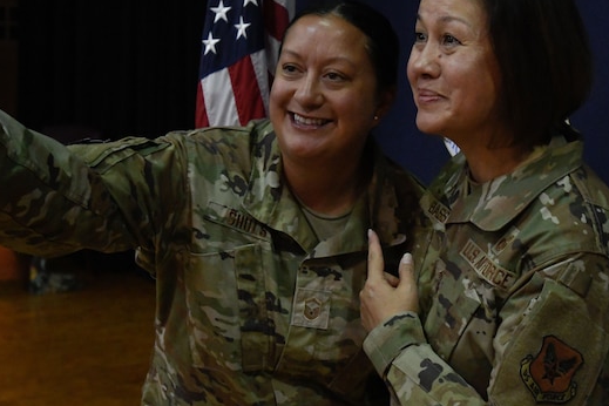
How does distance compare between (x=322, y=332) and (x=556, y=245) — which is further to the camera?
(x=322, y=332)

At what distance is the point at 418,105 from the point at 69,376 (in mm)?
2804

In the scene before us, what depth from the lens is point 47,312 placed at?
4.64 meters

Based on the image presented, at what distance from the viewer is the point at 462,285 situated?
132cm

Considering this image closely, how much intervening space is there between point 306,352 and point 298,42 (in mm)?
512

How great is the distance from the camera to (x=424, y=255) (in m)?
1.51

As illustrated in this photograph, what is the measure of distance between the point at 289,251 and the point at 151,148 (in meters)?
0.29

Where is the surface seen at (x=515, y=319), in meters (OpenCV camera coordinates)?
(0.26, 0.15, 1.19)

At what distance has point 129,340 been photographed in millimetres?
4270

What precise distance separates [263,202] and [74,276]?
150 inches

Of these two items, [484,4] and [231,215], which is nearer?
[484,4]

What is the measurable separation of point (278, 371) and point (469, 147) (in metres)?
0.49

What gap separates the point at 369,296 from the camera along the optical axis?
141 centimetres

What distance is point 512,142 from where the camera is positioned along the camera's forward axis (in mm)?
1341

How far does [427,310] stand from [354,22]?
1.64ft

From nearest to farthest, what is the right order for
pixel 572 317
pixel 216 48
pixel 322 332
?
1. pixel 572 317
2. pixel 322 332
3. pixel 216 48

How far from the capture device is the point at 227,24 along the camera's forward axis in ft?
10.3

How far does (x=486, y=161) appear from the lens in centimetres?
138

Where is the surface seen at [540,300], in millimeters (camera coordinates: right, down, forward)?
(288, 120, 1160)

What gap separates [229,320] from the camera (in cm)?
157

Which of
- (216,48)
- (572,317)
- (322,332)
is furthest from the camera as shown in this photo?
(216,48)

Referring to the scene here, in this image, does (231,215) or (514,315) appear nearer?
(514,315)

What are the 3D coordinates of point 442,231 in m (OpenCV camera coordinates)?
(0.21, 0.04, 1.44)
